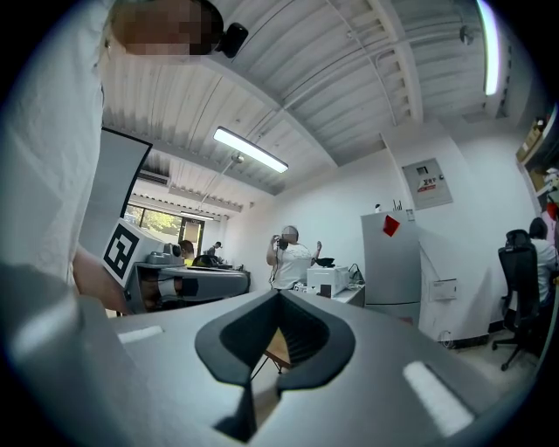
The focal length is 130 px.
From the lens, the point at (238, 179) is about 2.68 metres away.
From the look of it, the point at (220, 188) is 3.33 metres from the camera.
The estimated distance from the point at (364, 138) to the point at (238, 179) is 2.53 metres.
Of the point at (360, 270) and the point at (206, 143), the one in front from the camera's view is the point at (360, 270).
The photo places the point at (364, 138) at a depth of 1.73 metres.
